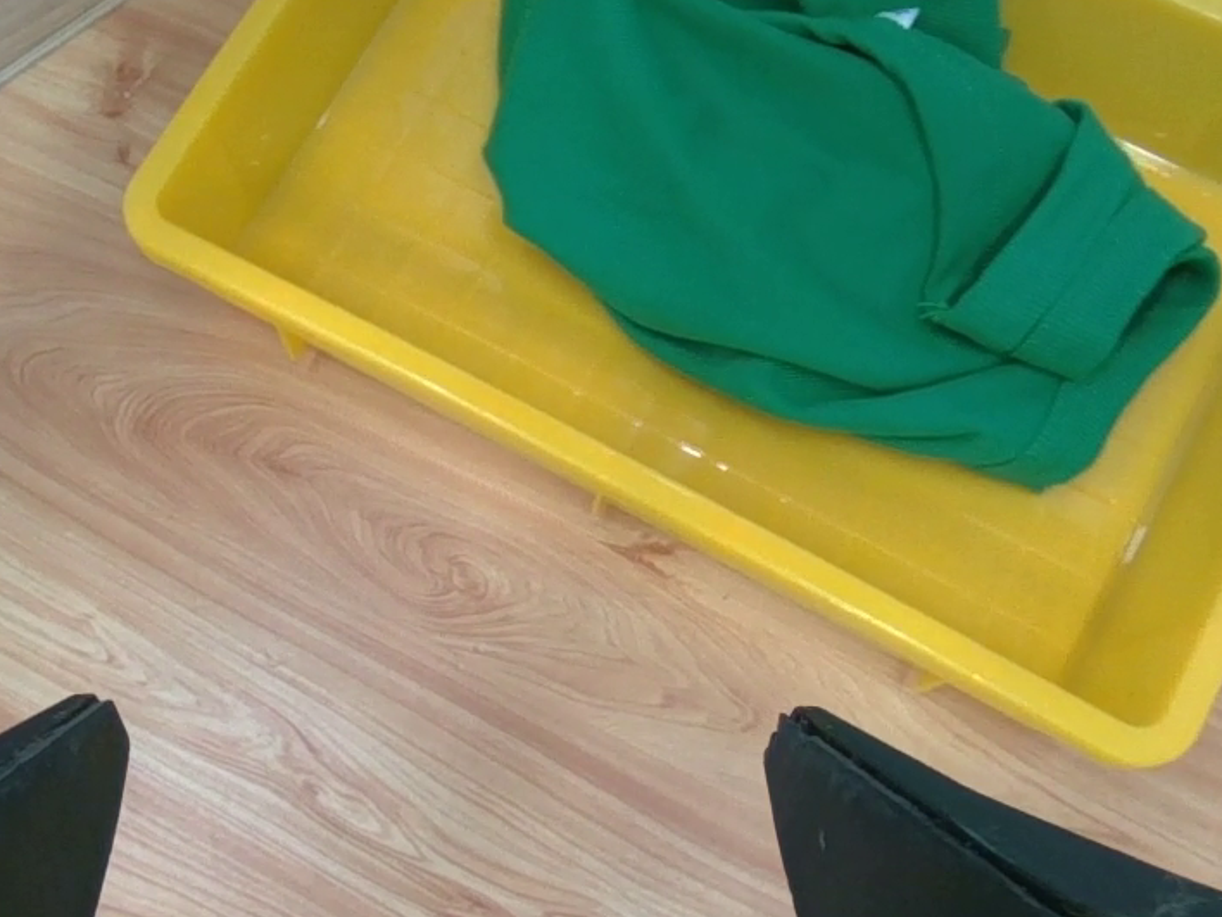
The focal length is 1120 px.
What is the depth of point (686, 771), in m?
0.38
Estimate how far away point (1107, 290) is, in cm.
35.1
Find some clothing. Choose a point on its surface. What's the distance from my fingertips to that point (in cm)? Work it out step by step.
Where the fingertips would meet: at (441, 734), depth ≈ 14.9 cm
Clothing: at (863, 232), depth ≈ 36.7 cm
Forward = object depth − fingertip depth = 36.7 − 14.9 = 21.8 cm
Right of the fingertips ≈ 13.9 cm
Down from the fingertips ≈ -14.1 cm
Distance = √(forward² + right² + down²) = √(21.8² + 13.9² + (-14.1)²) = 29.4 cm
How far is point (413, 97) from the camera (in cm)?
43.9
